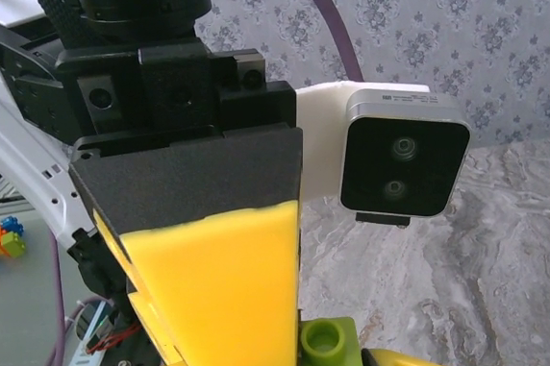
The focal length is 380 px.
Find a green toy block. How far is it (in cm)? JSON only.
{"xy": [12, 243], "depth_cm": 63.3}
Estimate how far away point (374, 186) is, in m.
0.141
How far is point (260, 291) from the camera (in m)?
0.071
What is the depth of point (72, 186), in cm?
36.9
